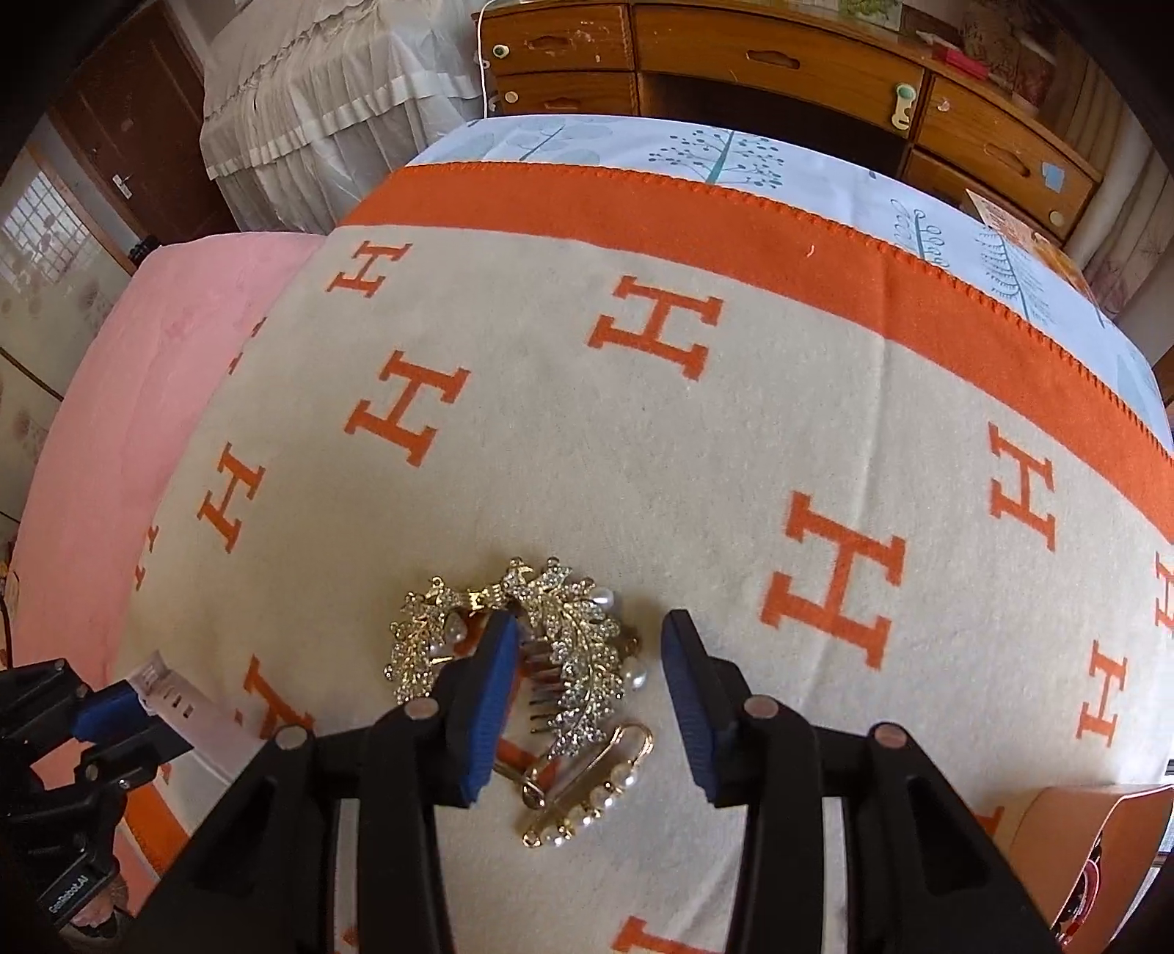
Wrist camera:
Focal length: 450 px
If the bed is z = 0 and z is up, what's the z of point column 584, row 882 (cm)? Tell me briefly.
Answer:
Its height is 0.0 cm.
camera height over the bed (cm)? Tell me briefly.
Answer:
The camera is at 13.3 cm.
